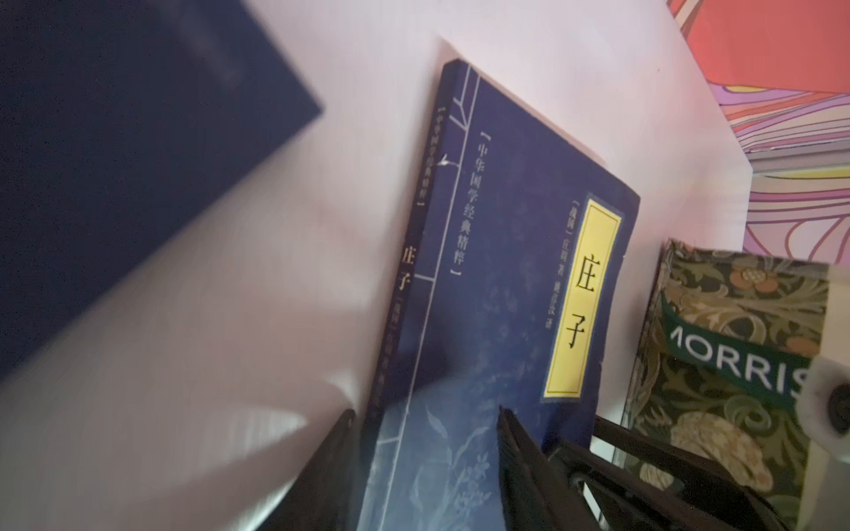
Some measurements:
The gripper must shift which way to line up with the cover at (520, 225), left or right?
right
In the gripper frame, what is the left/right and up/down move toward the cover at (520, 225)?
0.039 m to the right / 0.045 m up
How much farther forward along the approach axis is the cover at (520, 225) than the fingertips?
0.053 m
